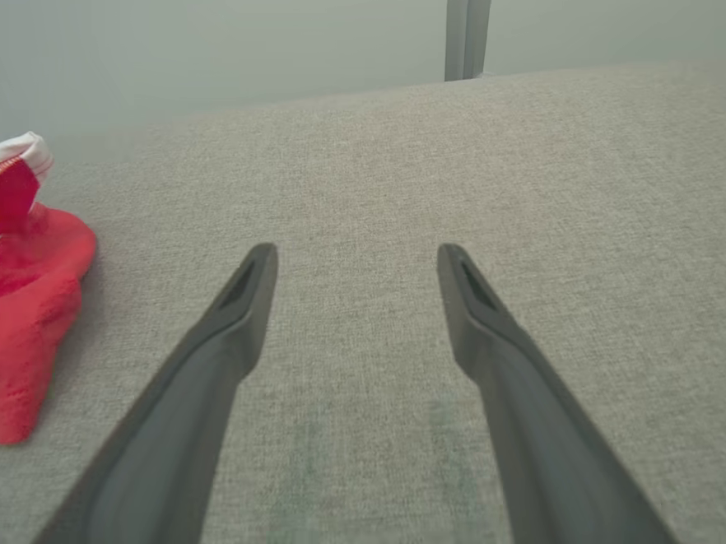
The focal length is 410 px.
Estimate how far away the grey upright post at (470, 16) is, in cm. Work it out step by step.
True size ≈ 5.9 cm
Endpoints: (446, 15), (488, 17)
Size in the image = √((488 − 446)² + (17 − 15)²) = 42 px
Depth = focal length × true size / size in the image = 410 × 5.9 / 42 = 57.6 cm
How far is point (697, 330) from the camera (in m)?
0.15
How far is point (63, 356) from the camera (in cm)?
17.1
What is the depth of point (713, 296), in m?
0.16
